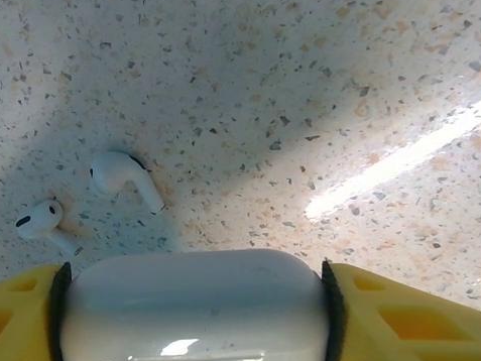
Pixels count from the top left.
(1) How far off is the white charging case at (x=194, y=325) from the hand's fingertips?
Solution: 0.7 in
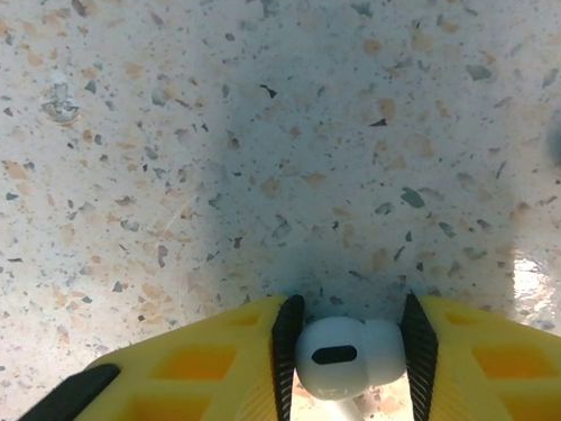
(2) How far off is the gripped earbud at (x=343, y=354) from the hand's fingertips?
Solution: 0.4 in
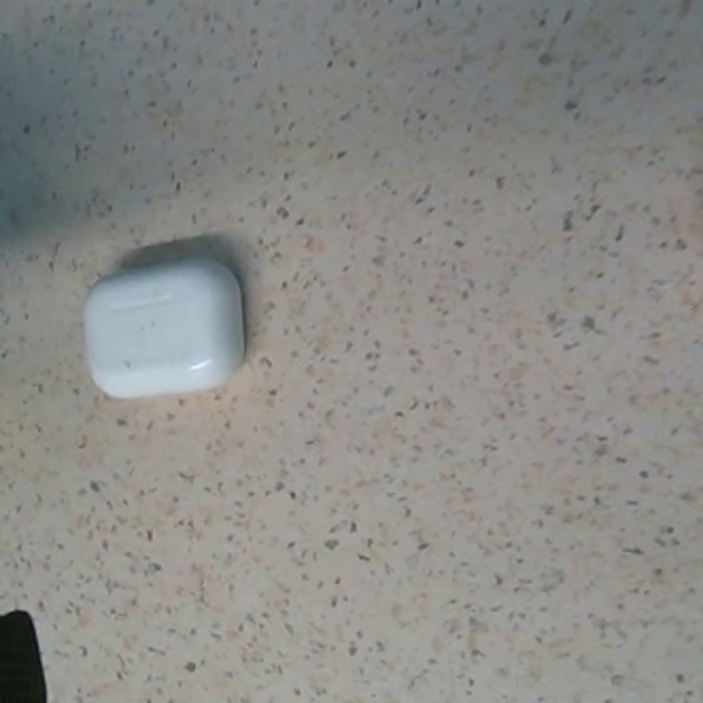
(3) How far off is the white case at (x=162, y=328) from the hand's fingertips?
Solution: 8.2 in
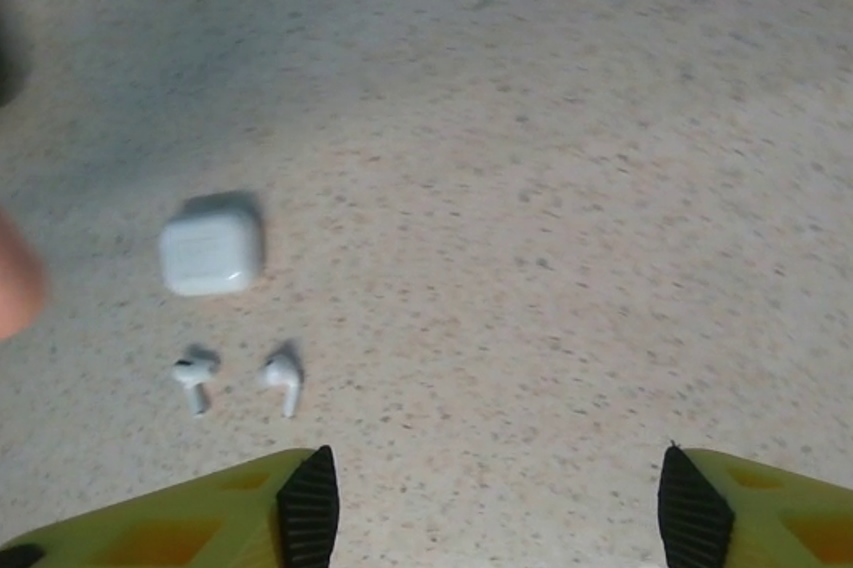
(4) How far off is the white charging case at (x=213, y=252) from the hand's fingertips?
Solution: 10.7 in
